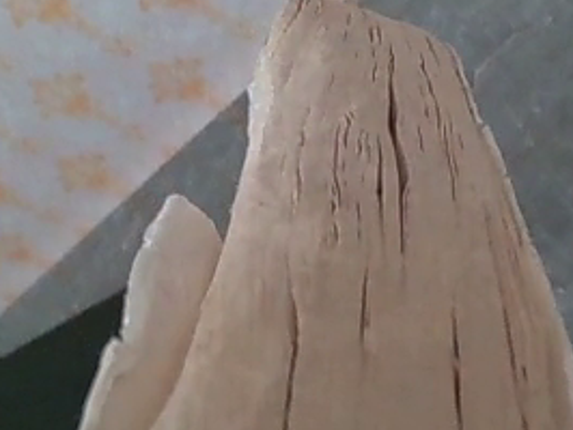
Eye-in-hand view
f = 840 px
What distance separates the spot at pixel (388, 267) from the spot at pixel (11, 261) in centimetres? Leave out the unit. 83.5
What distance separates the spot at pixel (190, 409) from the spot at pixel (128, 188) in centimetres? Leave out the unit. 71.5
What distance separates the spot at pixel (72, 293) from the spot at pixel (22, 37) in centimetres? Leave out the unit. 24.5
